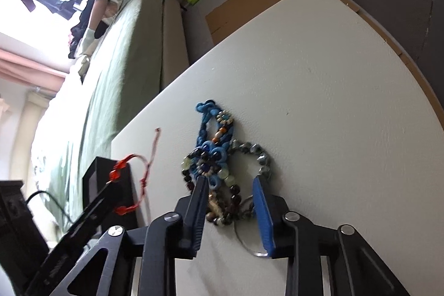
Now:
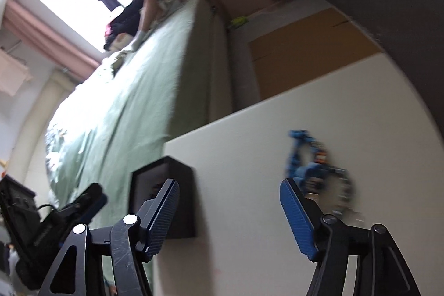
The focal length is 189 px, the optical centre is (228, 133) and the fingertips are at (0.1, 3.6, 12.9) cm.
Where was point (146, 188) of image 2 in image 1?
[95, 191]
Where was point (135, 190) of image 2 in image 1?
[88, 194]
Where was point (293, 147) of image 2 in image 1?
[201, 122]
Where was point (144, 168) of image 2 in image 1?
[88, 172]
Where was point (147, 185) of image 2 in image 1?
[95, 188]
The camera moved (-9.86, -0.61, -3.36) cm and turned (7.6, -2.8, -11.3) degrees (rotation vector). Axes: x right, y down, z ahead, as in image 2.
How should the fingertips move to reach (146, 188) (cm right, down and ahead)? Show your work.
Same point in image 1: (95, 191)
Lens distortion: too large to triangulate
Depth by eye: about 31.4 cm
Right of the camera: about -15.0 cm
Down from the camera: about 10.1 cm
From the fingertips = (right, down, depth) - fingertips = (-15.0, 10.1, 31.4) - (0.1, 3.6, 12.9) = (-15.1, 6.5, 18.5) cm
Is that point where the fingertips would close? no
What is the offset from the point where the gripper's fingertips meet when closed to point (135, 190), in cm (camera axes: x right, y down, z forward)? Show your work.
Same point in image 1: (88, 194)
Lens distortion: too large to triangulate
Depth by eye: about 29.1 cm
Right of the camera: about -16.3 cm
Down from the camera: about 9.9 cm
From the fingertips = (right, down, depth) - fingertips = (-16.3, 9.9, 29.1) - (0.1, 3.6, 12.9) = (-16.4, 6.3, 16.2) cm
Is that point where the fingertips would close? no
